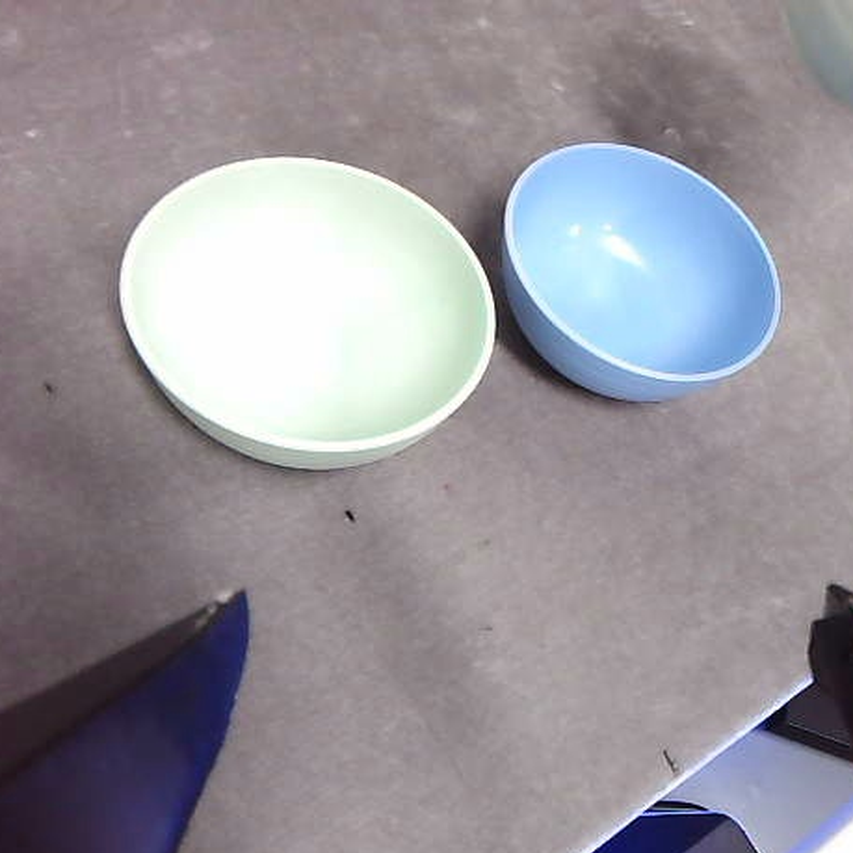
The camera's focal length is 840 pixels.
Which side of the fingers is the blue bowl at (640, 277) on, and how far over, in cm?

right by 5.6 cm

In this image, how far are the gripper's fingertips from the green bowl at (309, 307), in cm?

approximately 28.3 cm

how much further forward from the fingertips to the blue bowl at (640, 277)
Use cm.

approximately 33.8 cm

